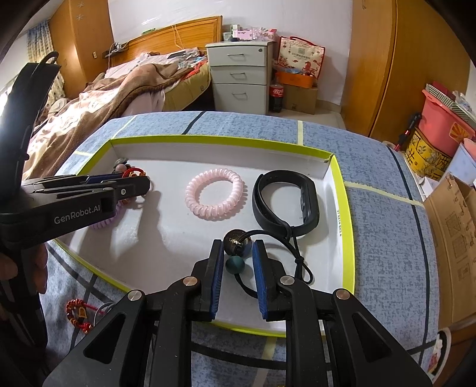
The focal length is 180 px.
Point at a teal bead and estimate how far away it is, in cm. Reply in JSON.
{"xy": [235, 263], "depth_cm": 11.4}
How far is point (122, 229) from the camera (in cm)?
14.5
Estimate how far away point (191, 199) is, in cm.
15.5
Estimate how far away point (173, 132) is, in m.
0.240
